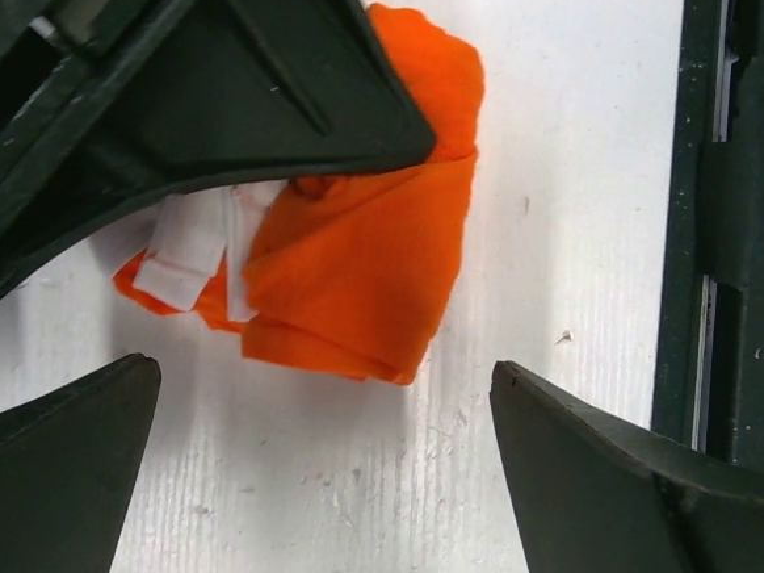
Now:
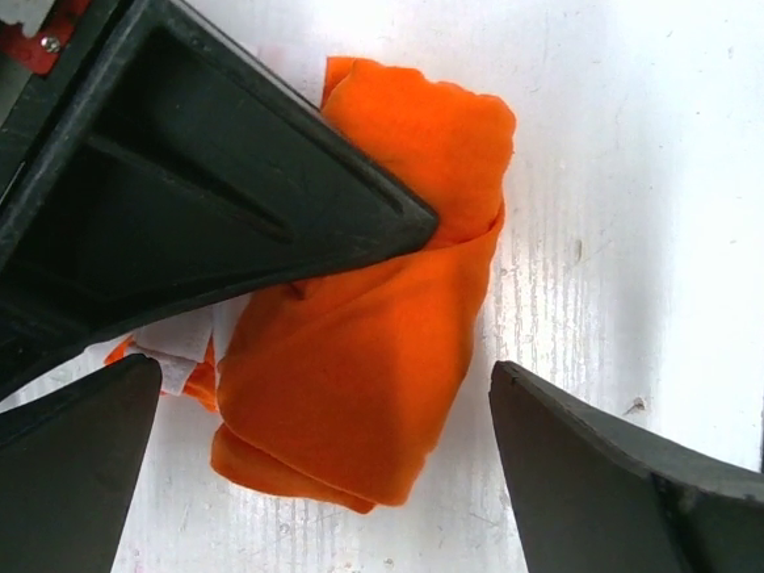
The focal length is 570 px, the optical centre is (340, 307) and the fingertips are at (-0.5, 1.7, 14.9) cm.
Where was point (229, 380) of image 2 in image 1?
[260, 271]
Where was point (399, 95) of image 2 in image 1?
[409, 27]
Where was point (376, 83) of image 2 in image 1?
[389, 19]
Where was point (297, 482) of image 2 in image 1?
[331, 356]
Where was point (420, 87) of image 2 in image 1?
[425, 24]
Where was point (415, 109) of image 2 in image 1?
[421, 38]
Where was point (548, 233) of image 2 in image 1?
[503, 188]
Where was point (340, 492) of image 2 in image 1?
[371, 360]
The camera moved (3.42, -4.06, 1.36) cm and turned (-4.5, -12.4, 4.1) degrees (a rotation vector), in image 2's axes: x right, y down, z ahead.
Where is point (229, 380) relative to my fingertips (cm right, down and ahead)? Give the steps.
Same point in image 1: (260, 271)
Lens distortion: small
Corrected for the turn = (260, 271) rotated by (4.5, 12.4, -4.1) degrees = (380, 227)
Disparity in y = 227 - 380 = -153 px
Pixels from centre = 227 - 307 = -80 px
Depth = (focal length * move down - pixels from centre * move ahead) / disparity = (570 * (-4.06) - (-80) * 1.36) / (-153) = (-2314.2 - (-108.8)) / (-153) = -2205.4 / (-153) = 14.4 cm
Right of the camera = (x - centre x) * depth / focal length = (229 - 340) * 14.4 / 570 = -2.8 cm
Down from the camera = (y - centre y) * depth / focal length = (380 - 307) * 14.4 / 570 = 1.8 cm
Offset = (right, down, depth) - fingertips = (-2.8, 1.8, 14.4) - (-0.5, 1.7, 14.9) = (-2.3, 0.1, -0.5) cm
Is that point where the fingertips would close? maybe
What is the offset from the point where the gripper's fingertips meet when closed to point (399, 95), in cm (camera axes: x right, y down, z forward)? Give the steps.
Same point in image 1: (409, 27)
Lens distortion: small
Corrected for the turn = (409, 27) rotated by (4.5, 12.4, -4.1) degrees = (521, -56)
Disparity in y = -56 - 95 = -151 px
Pixels from centre = -56 - 307 = -363 px
Depth = (focal length * move down - pixels from centre * move ahead) / disparity = (570 * (-4.06) - (-363) * 1.36) / (-151) = (-2314.2 - (-493.68)) / (-151) = -1820.52 / (-151) = 12.1 cm
Right of the camera = (x - centre x) * depth / focal length = (399 - 340) * 12.1 / 570 = 1.3 cm
Down from the camera = (y - centre y) * depth / focal length = (95 - 307) * 12.1 / 570 = -4.5 cm
Offset = (right, down, depth) - fingertips = (1.3, -4.5, 12.1) - (-0.5, 1.7, 14.9) = (1.8, -6.2, -2.8) cm
Is that point where the fingertips would close? no
